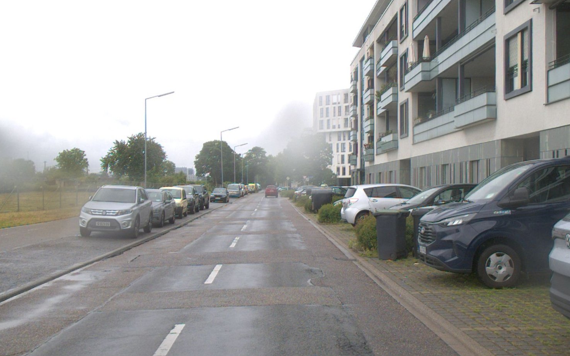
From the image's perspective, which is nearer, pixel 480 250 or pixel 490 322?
pixel 490 322

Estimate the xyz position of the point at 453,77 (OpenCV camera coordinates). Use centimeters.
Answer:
(1038, -589, 3861)

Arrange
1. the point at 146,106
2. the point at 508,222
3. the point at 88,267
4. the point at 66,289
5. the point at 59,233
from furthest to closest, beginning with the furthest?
the point at 146,106 → the point at 59,233 → the point at 88,267 → the point at 66,289 → the point at 508,222

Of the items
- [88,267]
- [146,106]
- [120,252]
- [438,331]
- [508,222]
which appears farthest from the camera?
[146,106]

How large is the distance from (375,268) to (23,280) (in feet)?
21.7

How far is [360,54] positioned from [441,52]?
32.4m

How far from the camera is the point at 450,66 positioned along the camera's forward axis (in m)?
35.4

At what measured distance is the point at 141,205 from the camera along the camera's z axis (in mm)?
21095

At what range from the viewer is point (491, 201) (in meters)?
9.73

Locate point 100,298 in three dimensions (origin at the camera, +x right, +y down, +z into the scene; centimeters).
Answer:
(-280, 174, 948)

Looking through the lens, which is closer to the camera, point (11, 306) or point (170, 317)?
point (170, 317)

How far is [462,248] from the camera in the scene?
31.5 feet

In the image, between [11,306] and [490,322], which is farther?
[11,306]

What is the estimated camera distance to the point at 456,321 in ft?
24.1

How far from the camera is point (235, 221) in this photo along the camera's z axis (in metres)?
30.5

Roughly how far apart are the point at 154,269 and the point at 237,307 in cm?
497

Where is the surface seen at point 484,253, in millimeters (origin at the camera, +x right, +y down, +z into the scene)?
(3079, 1113, 9638)

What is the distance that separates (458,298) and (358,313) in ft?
6.53

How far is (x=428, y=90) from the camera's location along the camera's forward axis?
43115 millimetres

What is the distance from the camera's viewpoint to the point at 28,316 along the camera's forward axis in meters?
8.17

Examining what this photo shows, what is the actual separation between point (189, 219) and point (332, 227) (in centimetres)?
1043

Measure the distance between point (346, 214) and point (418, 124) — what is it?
2264 cm

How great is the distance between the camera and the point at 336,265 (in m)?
12.8
